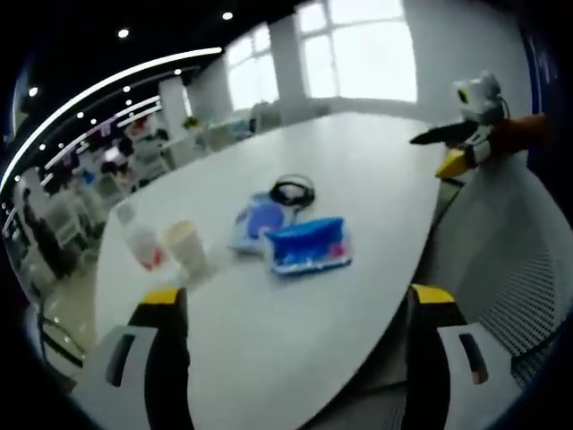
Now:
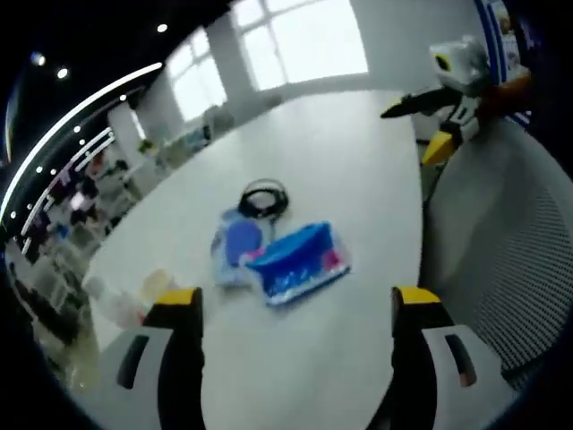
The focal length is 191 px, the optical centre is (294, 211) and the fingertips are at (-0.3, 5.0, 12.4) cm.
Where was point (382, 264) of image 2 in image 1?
[380, 265]
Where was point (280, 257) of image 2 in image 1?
[294, 235]
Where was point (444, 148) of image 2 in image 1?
[456, 164]
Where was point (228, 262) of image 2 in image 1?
[249, 233]
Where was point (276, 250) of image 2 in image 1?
[292, 230]
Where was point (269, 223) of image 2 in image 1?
[293, 211]
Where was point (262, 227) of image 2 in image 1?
[286, 212]
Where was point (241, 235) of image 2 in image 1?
[266, 214]
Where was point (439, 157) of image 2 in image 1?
[451, 172]
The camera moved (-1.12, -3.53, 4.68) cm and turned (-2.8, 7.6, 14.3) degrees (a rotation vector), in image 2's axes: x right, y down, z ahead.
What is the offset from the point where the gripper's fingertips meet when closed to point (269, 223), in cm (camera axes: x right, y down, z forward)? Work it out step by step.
In image 1: (293, 211)
Lens distortion: small
Corrected for the turn = (293, 211) rotated by (2.8, -7.6, -14.3) degrees = (267, 205)
Disparity in y = 205 - 223 = -18 px
Pixels from centre = 205 - 211 = -6 px
Depth = (focal length × move down - pixels from centre × move ahead) / disparity = (191 × (-3.53) - (-6) × 4.68) / (-18) = (-674.23 - (-28.08)) / (-18) = -646.15 / (-18) = 35.9 cm
Right of the camera = (x - centre x) × depth / focal length = (269 - 294) × 35.9 / 191 = -4.7 cm
Down from the camera = (y - centre y) × depth / focal length = (223 - 211) × 35.9 / 191 = 2.3 cm
Offset = (right, down, depth) - fingertips = (-4.7, 2.3, 35.9) - (-0.3, 5.0, 12.4) = (-4.4, -2.7, 23.5) cm
Between the fingers? no
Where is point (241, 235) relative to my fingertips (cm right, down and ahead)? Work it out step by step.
In image 1: (266, 214)
Lens distortion: small
Corrected for the turn = (266, 214) rotated by (2.8, -7.6, -14.3) degrees = (240, 215)
Disparity in y = 215 - 235 = -20 px
Pixels from centre = 215 - 211 = 4 px
Depth = (focal length × move down - pixels from centre × move ahead) / disparity = (191 × (-3.53) - 4 × 4.68) / (-20) = (-674.23 - 18.72) / (-20) = -692.95 / (-20) = 34.6 cm
Right of the camera ≈ -10.0 cm
Down from the camera ≈ 4.5 cm
Offset = (right, down, depth) - fingertips = (-10.0, 4.5, 34.6) - (-0.3, 5.0, 12.4) = (-9.7, -0.5, 22.2) cm
Between the fingers? no
